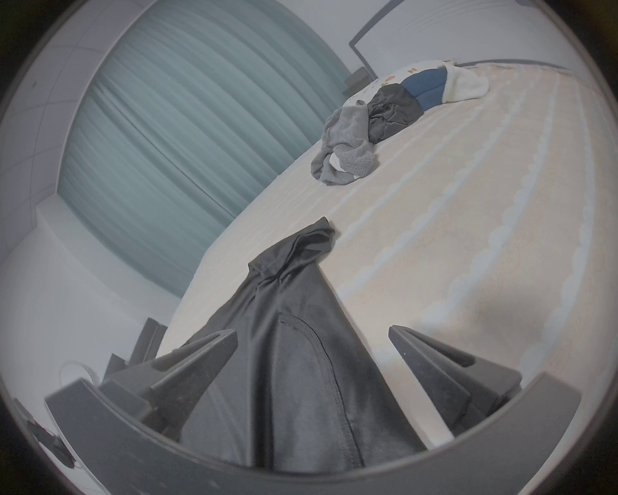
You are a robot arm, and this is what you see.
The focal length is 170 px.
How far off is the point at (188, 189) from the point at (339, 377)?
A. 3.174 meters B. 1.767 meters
B
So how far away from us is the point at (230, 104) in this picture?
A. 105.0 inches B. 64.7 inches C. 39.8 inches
C
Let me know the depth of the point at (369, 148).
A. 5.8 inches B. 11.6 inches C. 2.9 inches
B
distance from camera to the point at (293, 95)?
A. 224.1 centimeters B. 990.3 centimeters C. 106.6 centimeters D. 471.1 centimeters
C
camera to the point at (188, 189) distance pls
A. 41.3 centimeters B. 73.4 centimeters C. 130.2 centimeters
C
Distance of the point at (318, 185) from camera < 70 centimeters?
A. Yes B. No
A
